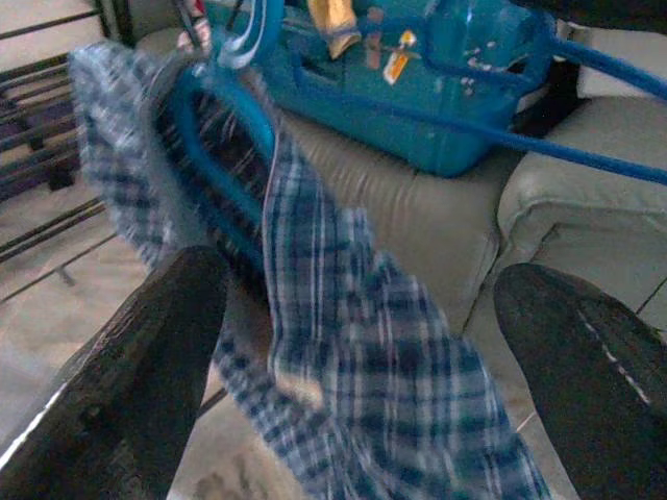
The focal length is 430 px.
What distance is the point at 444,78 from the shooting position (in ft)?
1.775

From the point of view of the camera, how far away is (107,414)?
5.6 cm

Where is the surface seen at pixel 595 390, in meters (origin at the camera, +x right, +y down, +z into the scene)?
(0.042, 0.023, 0.068)

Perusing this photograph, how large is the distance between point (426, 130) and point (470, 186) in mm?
103

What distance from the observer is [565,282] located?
0.083 m

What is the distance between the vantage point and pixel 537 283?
8.7cm

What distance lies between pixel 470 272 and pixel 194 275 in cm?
62.3

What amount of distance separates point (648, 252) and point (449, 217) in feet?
0.805

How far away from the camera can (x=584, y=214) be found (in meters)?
0.502

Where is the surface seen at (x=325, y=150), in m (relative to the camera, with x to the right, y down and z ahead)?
(-0.022, -0.168, 0.713)

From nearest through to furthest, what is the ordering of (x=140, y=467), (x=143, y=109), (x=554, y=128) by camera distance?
(x=140, y=467), (x=143, y=109), (x=554, y=128)

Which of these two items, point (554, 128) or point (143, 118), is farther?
point (554, 128)

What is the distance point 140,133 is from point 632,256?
0.556 meters

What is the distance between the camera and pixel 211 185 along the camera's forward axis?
18.8 cm

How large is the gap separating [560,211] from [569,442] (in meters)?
0.505

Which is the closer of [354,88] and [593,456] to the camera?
[593,456]

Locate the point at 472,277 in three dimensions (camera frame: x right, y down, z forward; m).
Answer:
(0.214, 0.046, 0.667)

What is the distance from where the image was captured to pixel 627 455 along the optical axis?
0.201ft

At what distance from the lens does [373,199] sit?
2.246 ft

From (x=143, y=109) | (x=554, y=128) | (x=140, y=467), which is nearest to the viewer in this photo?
(x=140, y=467)

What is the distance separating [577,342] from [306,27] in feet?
2.056

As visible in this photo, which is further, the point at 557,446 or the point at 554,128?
the point at 554,128

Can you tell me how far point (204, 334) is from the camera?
86 mm
